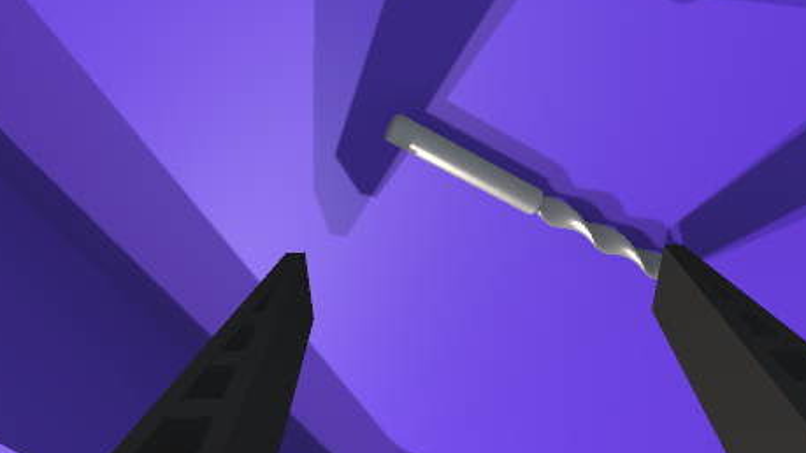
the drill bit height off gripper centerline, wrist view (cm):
up: 2
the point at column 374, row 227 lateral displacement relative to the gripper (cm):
left: 2
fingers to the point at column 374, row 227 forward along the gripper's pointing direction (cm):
1
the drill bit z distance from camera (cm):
10
